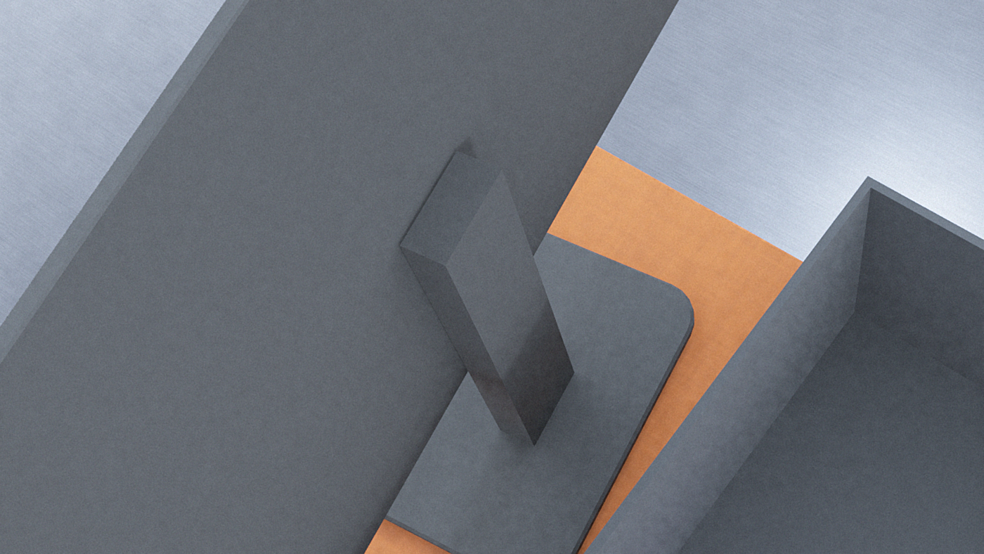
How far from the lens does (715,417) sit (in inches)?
28.93

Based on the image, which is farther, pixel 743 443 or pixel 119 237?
pixel 743 443

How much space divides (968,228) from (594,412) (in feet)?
3.11

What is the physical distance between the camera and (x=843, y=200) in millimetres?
1717

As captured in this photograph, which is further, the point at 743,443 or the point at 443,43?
the point at 743,443

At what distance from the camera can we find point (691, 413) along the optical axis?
70.7 centimetres

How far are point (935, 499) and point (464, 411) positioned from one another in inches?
11.58

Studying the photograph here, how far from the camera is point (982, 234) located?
166.6cm

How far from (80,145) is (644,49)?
4.235 ft

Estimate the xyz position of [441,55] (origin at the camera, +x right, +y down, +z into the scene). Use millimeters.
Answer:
(-22, -98, 617)

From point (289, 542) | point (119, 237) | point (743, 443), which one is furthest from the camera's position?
point (743, 443)

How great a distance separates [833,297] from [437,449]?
266 millimetres

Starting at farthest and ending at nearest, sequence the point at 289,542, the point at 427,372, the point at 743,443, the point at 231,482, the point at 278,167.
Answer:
the point at 743,443
the point at 427,372
the point at 289,542
the point at 231,482
the point at 278,167

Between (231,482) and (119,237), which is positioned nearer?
(119,237)

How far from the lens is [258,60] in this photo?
1.612ft

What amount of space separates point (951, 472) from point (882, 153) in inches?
37.81

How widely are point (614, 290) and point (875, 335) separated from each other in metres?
0.17

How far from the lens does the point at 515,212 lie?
27.39 inches

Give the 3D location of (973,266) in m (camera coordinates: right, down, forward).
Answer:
(0.254, -0.006, 0.736)

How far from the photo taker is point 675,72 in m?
1.84

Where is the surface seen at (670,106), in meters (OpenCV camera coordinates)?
(0.232, -0.221, 1.816)

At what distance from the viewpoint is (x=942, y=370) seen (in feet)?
2.83

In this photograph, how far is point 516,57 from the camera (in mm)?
690
